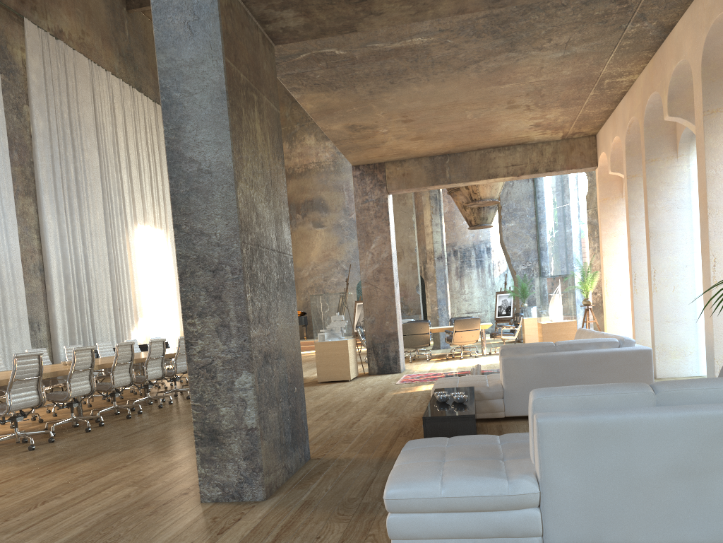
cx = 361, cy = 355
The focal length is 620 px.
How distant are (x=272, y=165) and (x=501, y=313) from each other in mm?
16525

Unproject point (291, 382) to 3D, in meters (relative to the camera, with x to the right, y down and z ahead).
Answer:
(-0.53, 0.20, 4.66)

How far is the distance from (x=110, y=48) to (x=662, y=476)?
20352 millimetres

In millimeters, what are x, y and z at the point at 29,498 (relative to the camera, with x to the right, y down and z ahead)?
(-2413, 1034, 4506)

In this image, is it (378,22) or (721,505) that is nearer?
(721,505)

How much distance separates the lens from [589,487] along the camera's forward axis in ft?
8.72

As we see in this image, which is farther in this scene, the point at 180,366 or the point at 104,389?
the point at 180,366

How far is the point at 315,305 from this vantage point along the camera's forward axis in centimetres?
4057

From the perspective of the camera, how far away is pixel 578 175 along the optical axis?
122 feet

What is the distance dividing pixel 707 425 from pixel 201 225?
2968mm

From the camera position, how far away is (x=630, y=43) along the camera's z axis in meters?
6.82

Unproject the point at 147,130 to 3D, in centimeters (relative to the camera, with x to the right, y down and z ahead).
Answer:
(-683, -719, 1985)

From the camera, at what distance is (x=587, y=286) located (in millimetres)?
11393

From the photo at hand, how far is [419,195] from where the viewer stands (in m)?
24.7

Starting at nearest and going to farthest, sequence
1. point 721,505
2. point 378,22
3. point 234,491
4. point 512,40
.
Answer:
point 721,505, point 234,491, point 378,22, point 512,40

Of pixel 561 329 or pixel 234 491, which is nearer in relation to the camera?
pixel 234 491

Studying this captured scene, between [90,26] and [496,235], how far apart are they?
1536 centimetres

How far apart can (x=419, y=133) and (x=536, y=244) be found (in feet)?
27.7

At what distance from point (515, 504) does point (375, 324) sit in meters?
8.89

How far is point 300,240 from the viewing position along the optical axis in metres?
25.4

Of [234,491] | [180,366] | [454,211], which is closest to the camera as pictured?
[234,491]

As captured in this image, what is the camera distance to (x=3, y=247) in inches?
525

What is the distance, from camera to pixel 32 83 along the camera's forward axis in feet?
47.9
